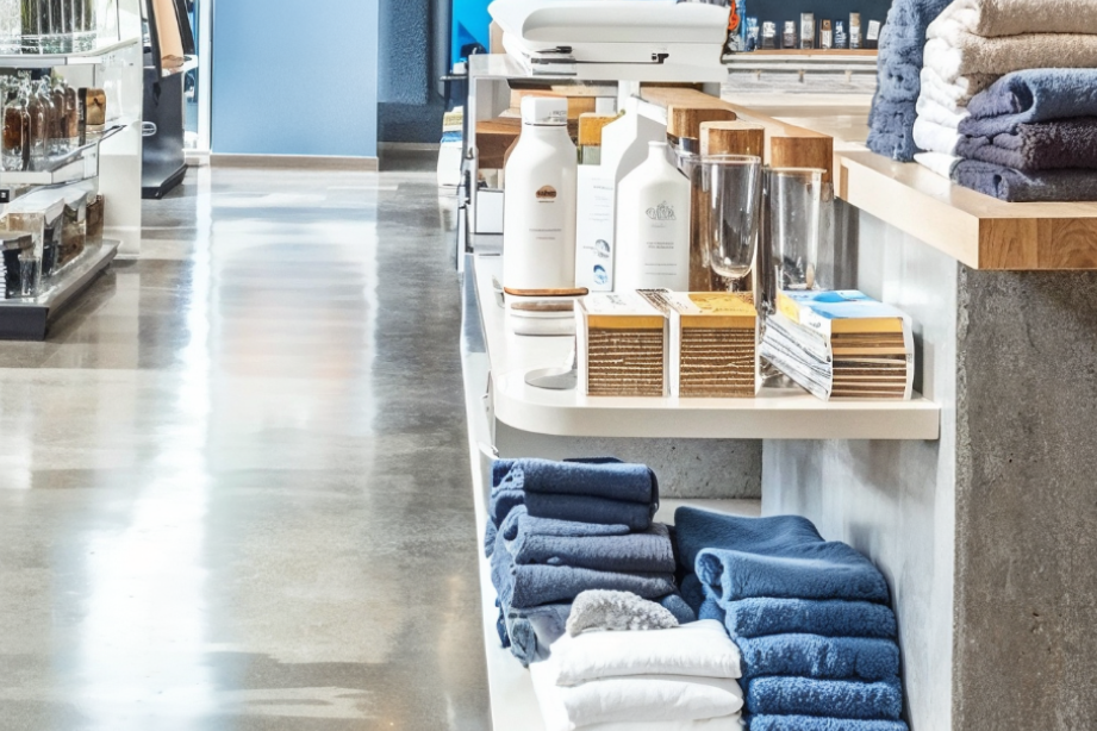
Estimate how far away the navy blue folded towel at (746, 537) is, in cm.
314.5
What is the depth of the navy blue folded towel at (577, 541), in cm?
299.0
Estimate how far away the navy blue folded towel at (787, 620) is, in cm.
278.1
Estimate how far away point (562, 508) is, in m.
3.123
